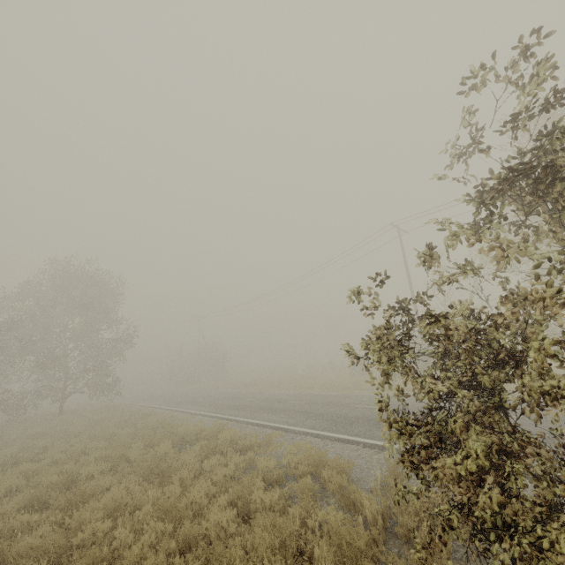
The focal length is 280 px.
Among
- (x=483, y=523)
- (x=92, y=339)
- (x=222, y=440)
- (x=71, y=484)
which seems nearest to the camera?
(x=483, y=523)

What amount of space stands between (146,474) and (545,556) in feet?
30.1

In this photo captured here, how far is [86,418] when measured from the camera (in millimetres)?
21766

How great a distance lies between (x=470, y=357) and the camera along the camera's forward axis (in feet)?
8.77

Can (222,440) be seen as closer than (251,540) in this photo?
No

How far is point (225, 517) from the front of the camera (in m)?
5.12

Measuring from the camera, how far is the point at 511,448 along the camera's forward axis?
121 inches

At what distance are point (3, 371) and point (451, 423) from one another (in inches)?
1340

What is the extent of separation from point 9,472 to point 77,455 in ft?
6.52

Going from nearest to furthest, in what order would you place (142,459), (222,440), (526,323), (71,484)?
(526,323), (71,484), (142,459), (222,440)

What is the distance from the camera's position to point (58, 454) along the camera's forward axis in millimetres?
10953

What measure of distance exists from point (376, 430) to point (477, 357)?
7914 millimetres

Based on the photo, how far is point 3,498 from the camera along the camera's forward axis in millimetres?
7691

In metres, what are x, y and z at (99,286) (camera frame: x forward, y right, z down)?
(26.98, -17.50, 0.38)

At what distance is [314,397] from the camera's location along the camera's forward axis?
17.5 m

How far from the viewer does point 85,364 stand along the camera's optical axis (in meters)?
27.8

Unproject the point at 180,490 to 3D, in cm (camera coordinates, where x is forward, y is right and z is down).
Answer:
(642, -232, 473)

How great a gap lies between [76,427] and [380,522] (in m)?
20.6

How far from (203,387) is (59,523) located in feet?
110

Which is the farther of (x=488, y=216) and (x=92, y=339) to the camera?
(x=92, y=339)

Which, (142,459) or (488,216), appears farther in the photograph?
(142,459)

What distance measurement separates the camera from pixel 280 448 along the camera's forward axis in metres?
9.41
